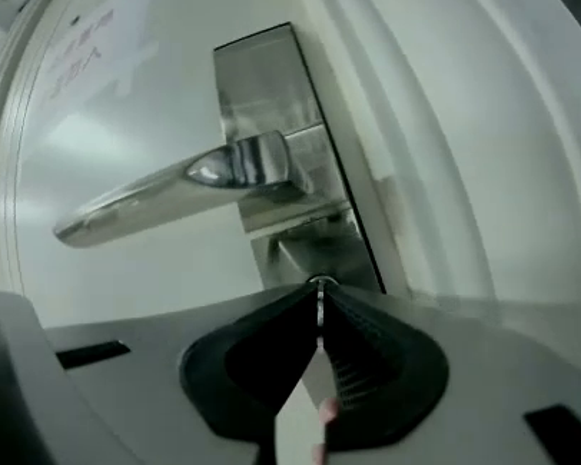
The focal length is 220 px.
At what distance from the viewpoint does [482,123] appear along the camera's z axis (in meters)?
0.073

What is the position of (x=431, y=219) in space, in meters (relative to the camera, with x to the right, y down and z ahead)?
(0.069, -0.004, 0.094)

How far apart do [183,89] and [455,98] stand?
20.1cm

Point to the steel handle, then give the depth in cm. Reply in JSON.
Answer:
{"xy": [160, 192], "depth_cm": 7.8}

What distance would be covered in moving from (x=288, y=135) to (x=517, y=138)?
5.18 inches

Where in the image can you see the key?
(321, 298)

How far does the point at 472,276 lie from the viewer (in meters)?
0.091

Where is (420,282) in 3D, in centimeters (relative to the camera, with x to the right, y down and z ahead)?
(7.1, 3.1, 11.0)

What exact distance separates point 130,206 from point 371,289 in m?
0.127

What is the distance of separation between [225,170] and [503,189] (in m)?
0.129

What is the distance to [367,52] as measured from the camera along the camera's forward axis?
0.297ft

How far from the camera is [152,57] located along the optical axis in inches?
6.13

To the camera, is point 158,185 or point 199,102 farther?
point 199,102

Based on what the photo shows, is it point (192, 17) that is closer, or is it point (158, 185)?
point (158, 185)

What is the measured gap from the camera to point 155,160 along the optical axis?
0.159 m

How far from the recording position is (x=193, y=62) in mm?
146

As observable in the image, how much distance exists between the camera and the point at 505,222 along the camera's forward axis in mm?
78

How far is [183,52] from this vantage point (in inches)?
5.83
